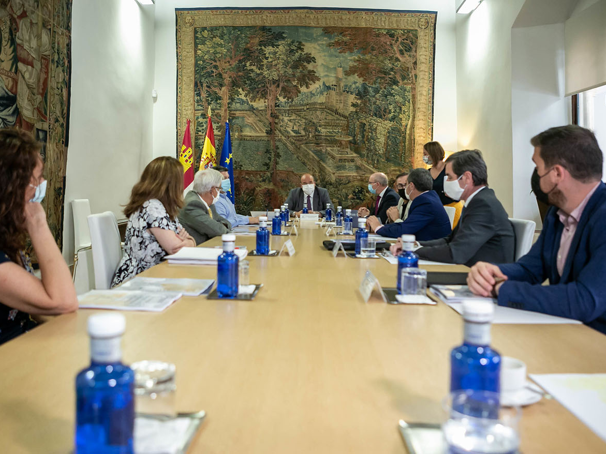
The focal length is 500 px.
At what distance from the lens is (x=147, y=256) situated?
2.92 meters

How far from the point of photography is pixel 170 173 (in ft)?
9.85

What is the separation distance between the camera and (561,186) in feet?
5.79

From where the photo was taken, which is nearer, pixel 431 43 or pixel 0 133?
pixel 0 133

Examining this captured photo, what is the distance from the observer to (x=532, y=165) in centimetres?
649

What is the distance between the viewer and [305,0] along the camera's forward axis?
332 inches

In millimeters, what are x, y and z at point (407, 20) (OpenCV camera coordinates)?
(1760, -3480, 8483)

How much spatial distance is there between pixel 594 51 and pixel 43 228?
603cm

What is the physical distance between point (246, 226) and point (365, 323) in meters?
4.21

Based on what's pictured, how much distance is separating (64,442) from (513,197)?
6.58 meters

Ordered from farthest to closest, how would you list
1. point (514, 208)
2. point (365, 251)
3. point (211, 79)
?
point (211, 79) → point (514, 208) → point (365, 251)

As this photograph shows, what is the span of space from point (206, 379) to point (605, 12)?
6.17 m

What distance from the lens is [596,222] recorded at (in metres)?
1.60

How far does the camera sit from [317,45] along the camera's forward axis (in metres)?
8.45

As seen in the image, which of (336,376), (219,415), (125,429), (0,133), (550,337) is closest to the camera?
(125,429)

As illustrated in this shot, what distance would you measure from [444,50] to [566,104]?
2686 mm

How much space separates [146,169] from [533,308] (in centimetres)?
226

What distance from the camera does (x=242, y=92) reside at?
8.42m

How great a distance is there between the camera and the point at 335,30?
847 cm

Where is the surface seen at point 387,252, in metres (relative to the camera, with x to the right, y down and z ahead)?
(0.51, 0.15, 3.05)

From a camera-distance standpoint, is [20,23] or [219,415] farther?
[20,23]

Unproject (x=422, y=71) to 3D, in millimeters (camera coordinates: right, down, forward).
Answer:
(2033, -2653, 8568)

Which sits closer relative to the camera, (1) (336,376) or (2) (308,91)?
(1) (336,376)
